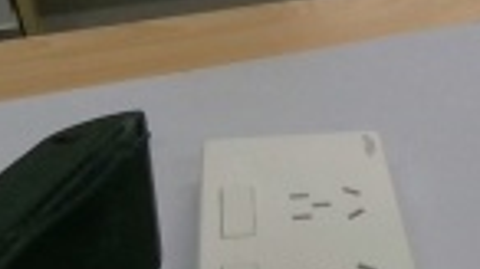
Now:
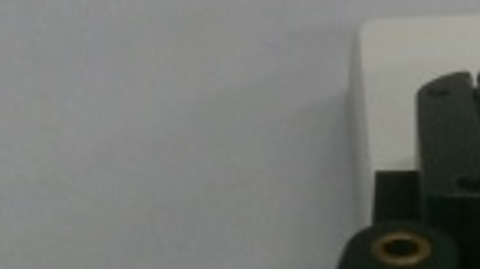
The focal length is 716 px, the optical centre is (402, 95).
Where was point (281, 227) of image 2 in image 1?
[169, 226]
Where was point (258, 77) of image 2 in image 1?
[164, 175]
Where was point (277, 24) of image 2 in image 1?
[174, 156]
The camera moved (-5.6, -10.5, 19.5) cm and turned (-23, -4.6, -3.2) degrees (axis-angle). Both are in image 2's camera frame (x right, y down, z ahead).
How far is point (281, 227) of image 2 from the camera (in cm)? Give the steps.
Match in image 1: (169, 226)
Lens distortion: small
With the camera's turn undone = (169, 226) rotated by (23, 4.6, 3.2) degrees = (231, -77)
Parallax in y = -77 - 227 = -304 px
Pixels from centre = -77 - 95 = -172 px
Depth = (focal length * move down - pixels from centre * move ahead) / parallax = (716 * (-10.5) - (-172) * 19.5) / (-304) = (-7518 - (-3354)) / (-304) = -4164 / (-304) = 13.7 cm
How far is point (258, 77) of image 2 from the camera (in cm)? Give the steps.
Match in image 1: (164, 175)
Lens distortion: small
With the camera's turn undone = (164, 175) rotated by (23, 4.6, 3.2) degrees = (223, -130)
Parallax in y = -130 - 77 = -207 px
Pixels from centre = -130 - 95 = -225 px
Depth = (focal length * move down - pixels from centre * move ahead) / parallax = (716 * (-10.5) - (-225) * 19.5) / (-207) = (-7518 - (-4387.5)) / (-207) = -3130.5 / (-207) = 15.1 cm
